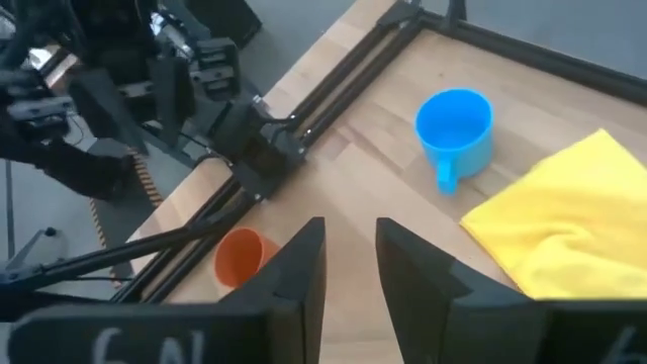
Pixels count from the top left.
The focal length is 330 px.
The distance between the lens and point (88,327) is 3.6 centimeters.
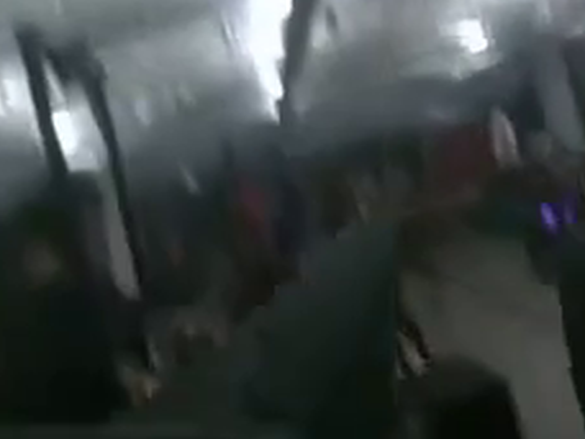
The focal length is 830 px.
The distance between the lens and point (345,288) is 9.0 centimeters.
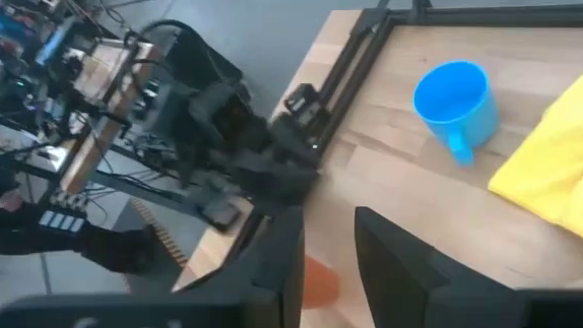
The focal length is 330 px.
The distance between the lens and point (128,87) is 174.7 centimeters.
